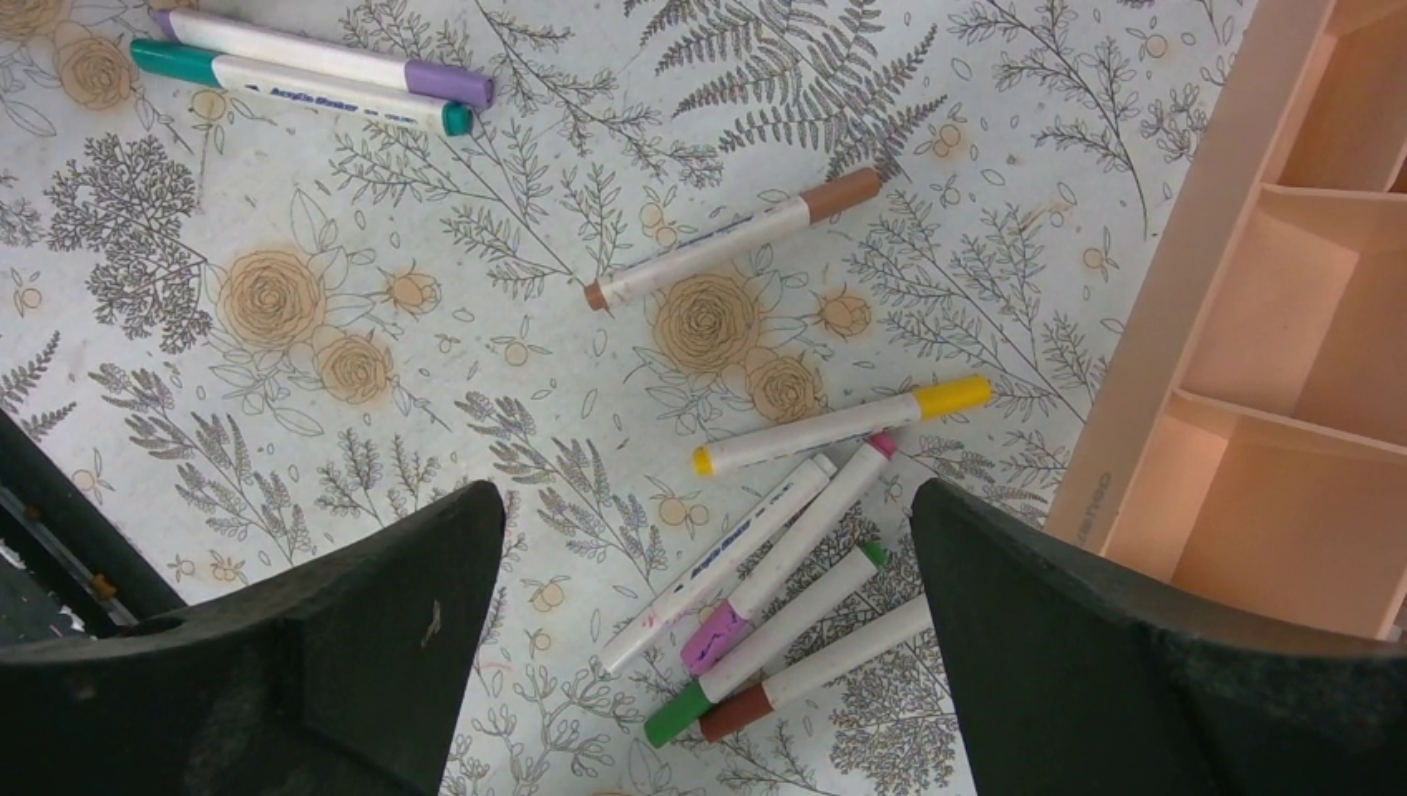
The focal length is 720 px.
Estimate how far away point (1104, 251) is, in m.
0.296
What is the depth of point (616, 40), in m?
0.281
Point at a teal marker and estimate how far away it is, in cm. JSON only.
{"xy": [193, 65], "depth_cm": 26.4}
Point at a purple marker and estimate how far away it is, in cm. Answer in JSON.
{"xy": [715, 637], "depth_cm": 28.8}
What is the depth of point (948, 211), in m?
0.292
